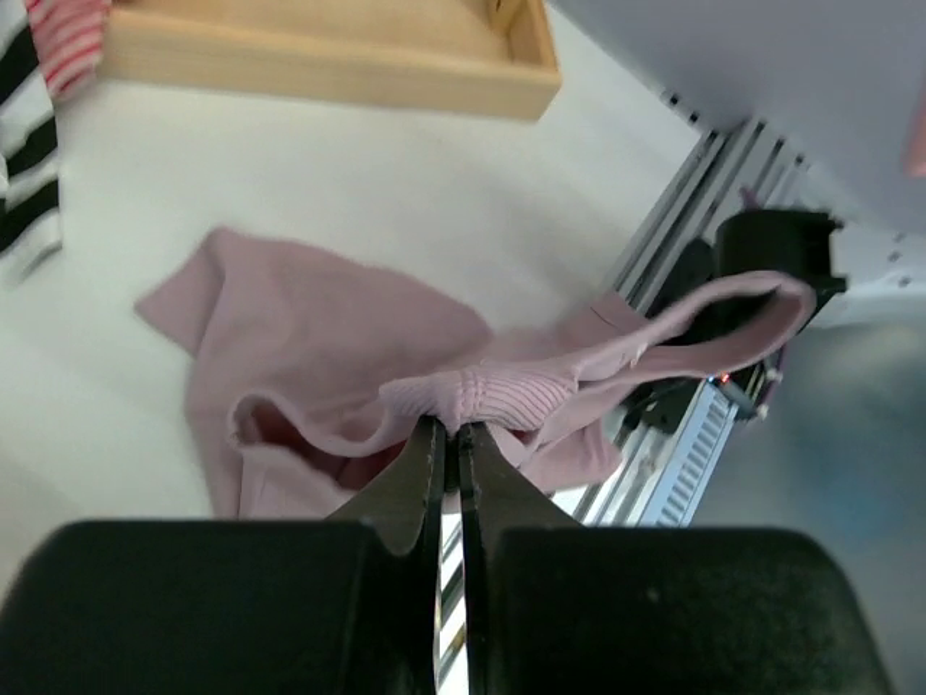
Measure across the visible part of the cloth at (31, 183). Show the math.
Actual size ~ 14.8 cm
Edge pixels: (31, 32), (31, 270)
Apparent size = 270 - 32 = 238 px
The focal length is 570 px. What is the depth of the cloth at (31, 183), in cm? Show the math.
Distance = focal length * actual size / apparent size = 570 * 14.8 / 238 = 35.4 cm
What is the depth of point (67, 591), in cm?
3.1
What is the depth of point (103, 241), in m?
0.37
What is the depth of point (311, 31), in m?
0.47
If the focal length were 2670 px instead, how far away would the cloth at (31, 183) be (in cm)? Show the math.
Distance = focal length * actual size / apparent size = 2670 * 14.8 / 238 = 166.0 cm
